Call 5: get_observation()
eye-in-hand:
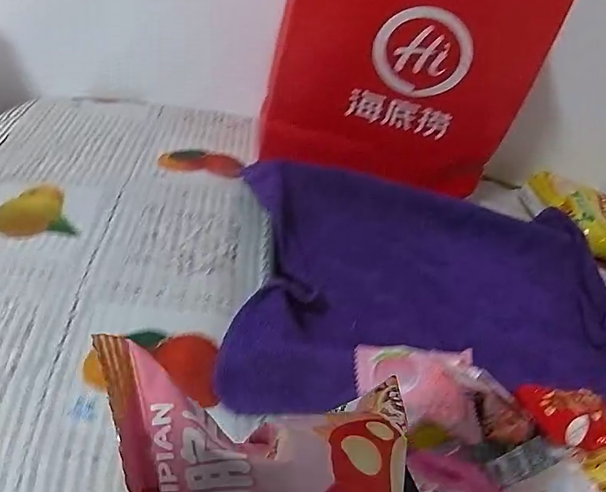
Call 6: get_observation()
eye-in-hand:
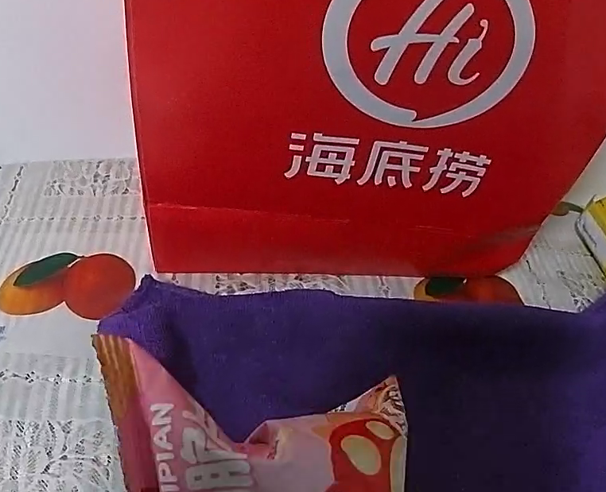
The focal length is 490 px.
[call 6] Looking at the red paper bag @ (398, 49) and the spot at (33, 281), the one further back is the spot at (33, 281).
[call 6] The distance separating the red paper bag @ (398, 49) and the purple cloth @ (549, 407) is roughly 19.8 centimeters.
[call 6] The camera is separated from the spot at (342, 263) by 27.3 centimeters.
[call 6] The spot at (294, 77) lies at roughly 18.1 centimeters from the camera.
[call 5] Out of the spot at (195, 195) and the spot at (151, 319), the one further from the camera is the spot at (195, 195).
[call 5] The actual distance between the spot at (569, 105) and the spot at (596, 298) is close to 27.0 centimeters.
